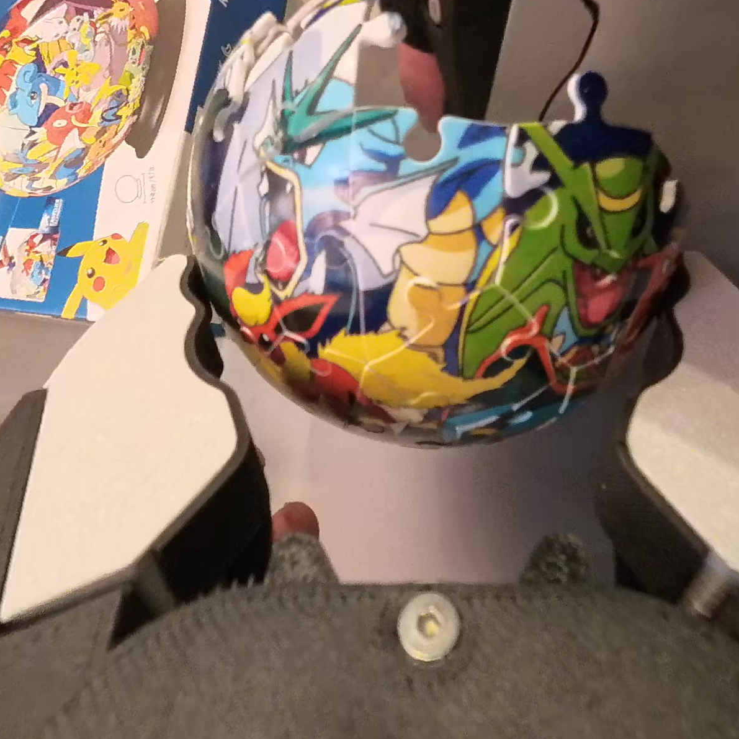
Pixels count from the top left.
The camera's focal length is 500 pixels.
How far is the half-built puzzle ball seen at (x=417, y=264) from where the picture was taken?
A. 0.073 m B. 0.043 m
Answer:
A
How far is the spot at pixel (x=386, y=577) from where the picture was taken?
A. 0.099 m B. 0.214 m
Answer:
B
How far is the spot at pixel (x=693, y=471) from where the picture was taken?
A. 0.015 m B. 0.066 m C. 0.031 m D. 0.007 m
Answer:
B
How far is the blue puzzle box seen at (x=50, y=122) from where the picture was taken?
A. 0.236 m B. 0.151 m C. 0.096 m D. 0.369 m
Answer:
A
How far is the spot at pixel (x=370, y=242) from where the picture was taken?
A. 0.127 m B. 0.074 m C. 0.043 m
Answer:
B
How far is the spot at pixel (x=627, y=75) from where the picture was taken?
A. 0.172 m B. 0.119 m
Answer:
A
